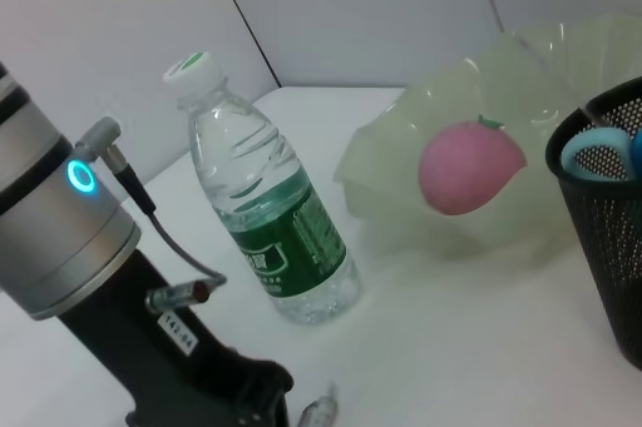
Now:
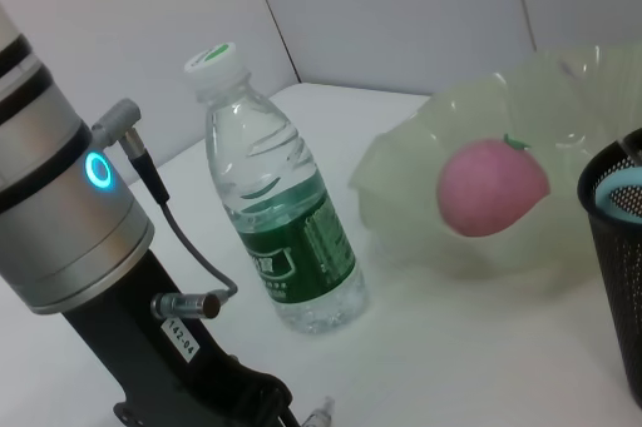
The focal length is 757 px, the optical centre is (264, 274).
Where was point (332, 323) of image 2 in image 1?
[330, 312]
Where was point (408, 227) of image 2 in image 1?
[393, 212]
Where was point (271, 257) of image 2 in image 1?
[263, 253]
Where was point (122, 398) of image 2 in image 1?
[132, 405]
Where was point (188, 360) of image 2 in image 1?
[188, 353]
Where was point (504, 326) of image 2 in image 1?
[494, 298]
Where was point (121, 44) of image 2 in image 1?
[100, 65]
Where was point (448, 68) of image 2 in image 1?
[420, 58]
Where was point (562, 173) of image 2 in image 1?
[538, 148]
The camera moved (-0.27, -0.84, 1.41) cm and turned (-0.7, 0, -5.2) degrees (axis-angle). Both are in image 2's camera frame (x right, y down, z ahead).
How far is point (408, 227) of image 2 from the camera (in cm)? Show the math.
Match in image 1: (393, 212)
Lens distortion: small
Without the rotation = (393, 212) rotated by (0.7, 0, 5.2) degrees = (399, 215)
Parallax in y = 215 - 227 = -12 px
Pixels from centre = 215 - 274 = -59 px
Depth = (focal length * move down - pixels from centre * move ahead) / parallax = (757 * (-0.84) - (-59) * 1.41) / (-12) = (-635.88 - (-83.19)) / (-12) = -552.69 / (-12) = 46.1 cm
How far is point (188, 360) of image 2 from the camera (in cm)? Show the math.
Match in image 1: (188, 353)
Lens distortion: small
Without the rotation = (188, 353) rotated by (0.7, 0, 5.2) degrees = (182, 336)
Parallax in y = 336 - 360 = -24 px
Pixels from centre = 336 - 274 = 62 px
Depth = (focal length * move down - pixels from centre * move ahead) / parallax = (757 * (-0.84) - 62 * 1.41) / (-24) = (-635.88 - 87.42) / (-24) = -723.3 / (-24) = 30.1 cm
